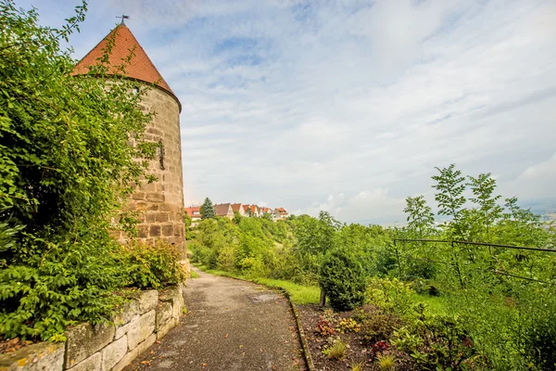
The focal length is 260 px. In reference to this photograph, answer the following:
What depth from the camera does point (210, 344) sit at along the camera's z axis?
493 cm

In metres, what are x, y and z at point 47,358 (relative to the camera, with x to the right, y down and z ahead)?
(-2.32, 1.74, 2.62)

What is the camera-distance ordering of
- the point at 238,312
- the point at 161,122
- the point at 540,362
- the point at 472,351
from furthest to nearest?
1. the point at 161,122
2. the point at 238,312
3. the point at 472,351
4. the point at 540,362

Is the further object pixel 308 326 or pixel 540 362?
pixel 308 326

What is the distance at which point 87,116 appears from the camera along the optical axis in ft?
9.88

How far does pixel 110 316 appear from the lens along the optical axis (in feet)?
12.0

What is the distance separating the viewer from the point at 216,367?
13.4ft

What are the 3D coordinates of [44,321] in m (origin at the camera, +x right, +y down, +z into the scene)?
(-2.51, 1.46, 2.80)

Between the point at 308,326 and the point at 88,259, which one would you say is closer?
the point at 88,259

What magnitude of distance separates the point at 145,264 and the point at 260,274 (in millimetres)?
7550

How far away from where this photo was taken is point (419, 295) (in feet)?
23.2

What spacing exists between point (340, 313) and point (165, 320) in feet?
12.5

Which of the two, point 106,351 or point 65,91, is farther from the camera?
point 106,351

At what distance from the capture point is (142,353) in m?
4.45

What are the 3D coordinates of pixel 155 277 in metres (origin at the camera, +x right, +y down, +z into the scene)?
(-2.59, 1.95, 5.48)

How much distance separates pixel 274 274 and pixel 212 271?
5738 mm

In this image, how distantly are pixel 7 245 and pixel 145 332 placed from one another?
2923mm

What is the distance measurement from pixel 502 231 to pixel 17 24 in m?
6.95

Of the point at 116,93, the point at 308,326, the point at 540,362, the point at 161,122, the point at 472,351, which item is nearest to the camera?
the point at 540,362

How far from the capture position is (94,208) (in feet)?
11.3

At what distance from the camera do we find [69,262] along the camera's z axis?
10.4 ft

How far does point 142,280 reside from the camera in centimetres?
530

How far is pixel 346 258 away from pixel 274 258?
6.75 metres
